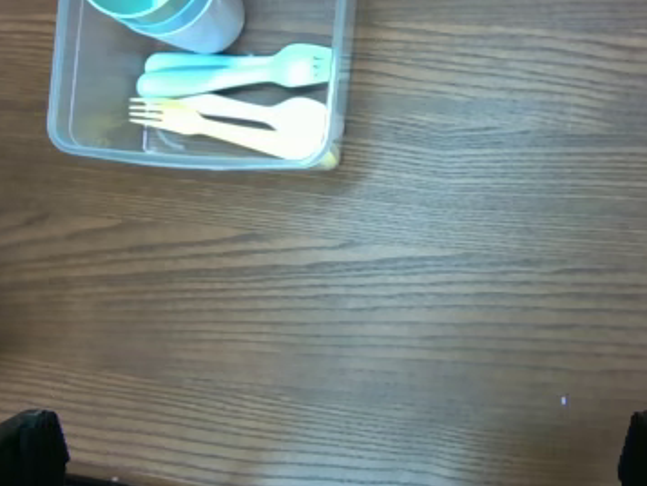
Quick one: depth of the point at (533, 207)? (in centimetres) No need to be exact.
The camera is 40 cm from the point at (533, 207).

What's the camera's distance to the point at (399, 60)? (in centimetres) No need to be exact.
Maybe 43 cm.

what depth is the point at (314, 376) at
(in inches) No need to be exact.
Looks like 17 in.

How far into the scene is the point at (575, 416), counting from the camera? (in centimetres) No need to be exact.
I'd estimate 40 cm.

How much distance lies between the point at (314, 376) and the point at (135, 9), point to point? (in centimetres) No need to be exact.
Around 28 cm, point to point.

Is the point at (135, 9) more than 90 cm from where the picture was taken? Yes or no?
no

